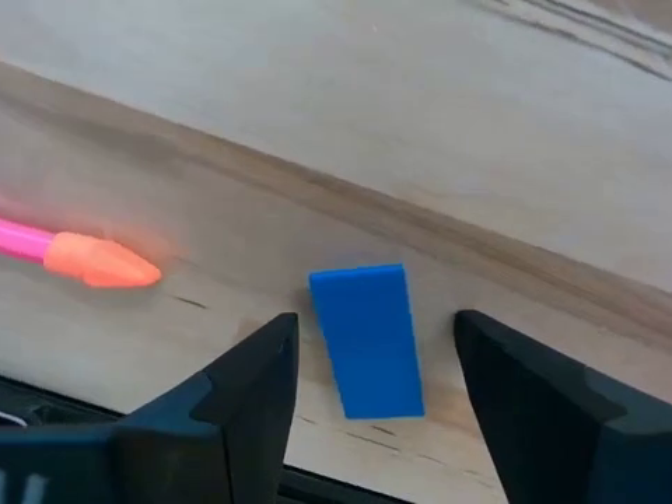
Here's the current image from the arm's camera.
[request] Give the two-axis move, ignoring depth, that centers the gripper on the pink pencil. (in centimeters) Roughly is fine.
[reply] 8 cm to the left and 2 cm up
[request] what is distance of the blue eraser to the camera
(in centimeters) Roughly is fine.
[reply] 10 cm
